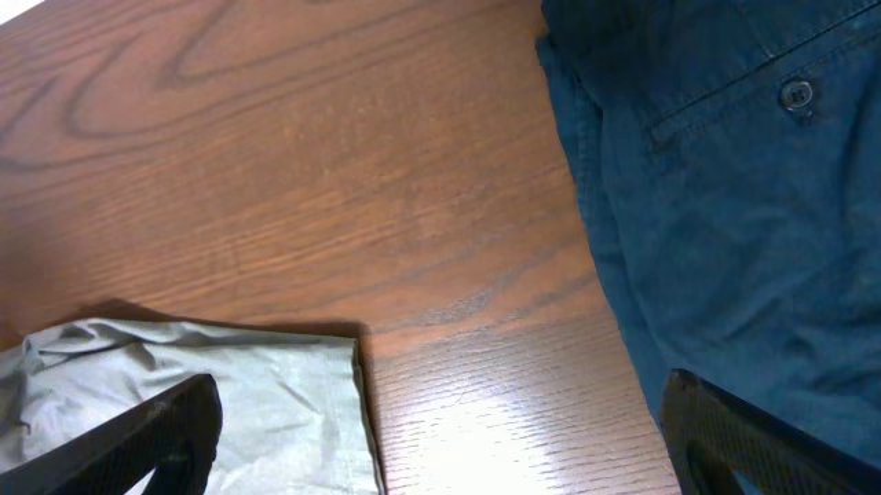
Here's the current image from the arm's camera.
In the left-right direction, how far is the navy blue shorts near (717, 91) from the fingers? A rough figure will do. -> 0.15 meters to the right
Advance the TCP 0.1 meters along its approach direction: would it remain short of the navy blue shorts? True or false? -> true
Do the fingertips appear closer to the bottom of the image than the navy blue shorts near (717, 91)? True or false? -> true
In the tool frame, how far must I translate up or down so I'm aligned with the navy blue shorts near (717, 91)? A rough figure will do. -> 0.05 meters up
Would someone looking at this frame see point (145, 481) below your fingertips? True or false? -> true
